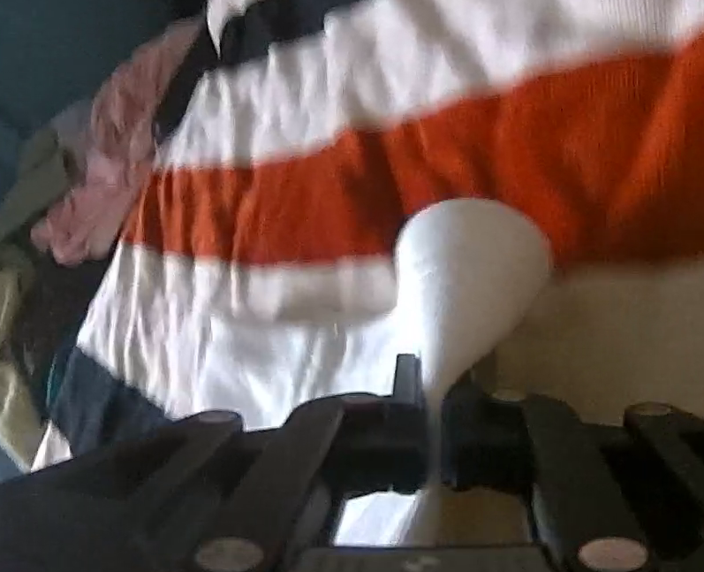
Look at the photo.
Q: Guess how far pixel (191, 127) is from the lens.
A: 0.556 meters
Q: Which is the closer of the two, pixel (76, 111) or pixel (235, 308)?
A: pixel (235, 308)
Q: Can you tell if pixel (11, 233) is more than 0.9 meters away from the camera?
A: yes
